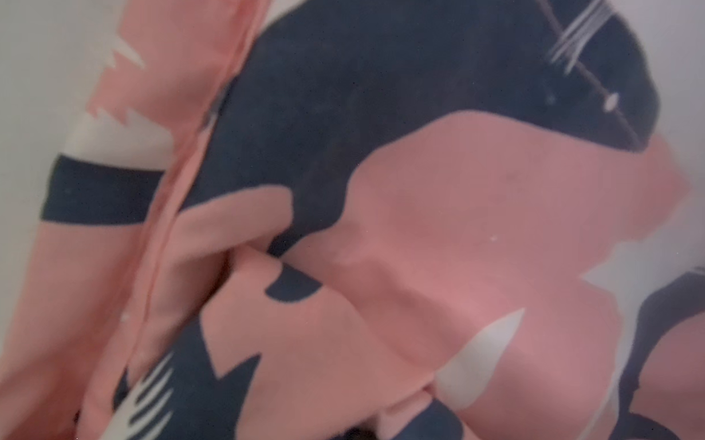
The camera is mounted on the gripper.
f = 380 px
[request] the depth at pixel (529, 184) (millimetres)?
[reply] roughly 115mm
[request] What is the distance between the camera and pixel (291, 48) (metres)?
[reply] roughly 0.073m
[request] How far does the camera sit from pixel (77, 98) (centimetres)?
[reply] roughly 6.1cm
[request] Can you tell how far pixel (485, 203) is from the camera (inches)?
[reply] roughly 4.4in
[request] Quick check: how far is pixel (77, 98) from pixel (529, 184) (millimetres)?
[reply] roughly 110mm
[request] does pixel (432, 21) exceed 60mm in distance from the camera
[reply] yes
